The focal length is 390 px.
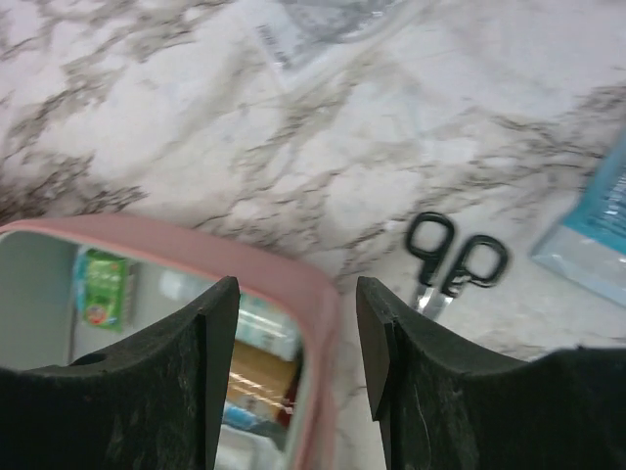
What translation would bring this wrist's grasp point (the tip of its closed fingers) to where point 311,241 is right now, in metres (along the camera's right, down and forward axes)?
(0.004, -0.015, 0.127)

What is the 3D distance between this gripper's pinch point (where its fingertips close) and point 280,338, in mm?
94

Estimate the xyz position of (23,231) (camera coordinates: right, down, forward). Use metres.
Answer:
(-0.188, -0.003, 0.246)

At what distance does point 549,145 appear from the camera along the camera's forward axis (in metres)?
0.238

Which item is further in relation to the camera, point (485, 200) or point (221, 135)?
point (221, 135)

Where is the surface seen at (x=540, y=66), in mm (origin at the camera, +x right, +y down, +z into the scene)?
(139, -105, 234)

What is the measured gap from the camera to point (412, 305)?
10.42 inches

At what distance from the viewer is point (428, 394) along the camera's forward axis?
2.43 inches

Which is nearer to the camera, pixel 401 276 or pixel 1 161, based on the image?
pixel 401 276

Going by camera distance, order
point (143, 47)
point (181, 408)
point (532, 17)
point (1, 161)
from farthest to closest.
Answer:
1. point (1, 161)
2. point (143, 47)
3. point (532, 17)
4. point (181, 408)

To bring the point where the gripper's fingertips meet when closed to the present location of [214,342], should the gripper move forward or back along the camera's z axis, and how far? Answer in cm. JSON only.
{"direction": "back", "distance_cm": 4.1}

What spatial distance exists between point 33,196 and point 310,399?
0.290 m

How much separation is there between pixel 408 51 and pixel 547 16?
0.083m

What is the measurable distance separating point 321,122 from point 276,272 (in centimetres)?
10.8

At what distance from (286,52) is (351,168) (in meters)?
0.092

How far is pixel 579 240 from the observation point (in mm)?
229

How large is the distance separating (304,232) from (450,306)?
0.112 m

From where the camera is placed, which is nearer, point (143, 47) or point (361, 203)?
point (361, 203)

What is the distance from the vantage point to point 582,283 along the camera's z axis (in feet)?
0.773

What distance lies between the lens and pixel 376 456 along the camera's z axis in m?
0.283

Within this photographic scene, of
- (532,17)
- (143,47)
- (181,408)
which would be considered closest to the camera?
(181,408)

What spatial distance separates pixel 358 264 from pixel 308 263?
1.41 inches

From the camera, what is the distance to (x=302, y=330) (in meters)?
0.194

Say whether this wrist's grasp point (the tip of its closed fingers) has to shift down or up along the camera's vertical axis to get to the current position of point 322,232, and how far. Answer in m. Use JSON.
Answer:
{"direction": "up", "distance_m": 0.021}

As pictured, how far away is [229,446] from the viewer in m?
0.260

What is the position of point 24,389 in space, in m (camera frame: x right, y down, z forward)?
(-0.032, 0.017, 0.042)

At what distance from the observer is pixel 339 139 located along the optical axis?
0.264 m
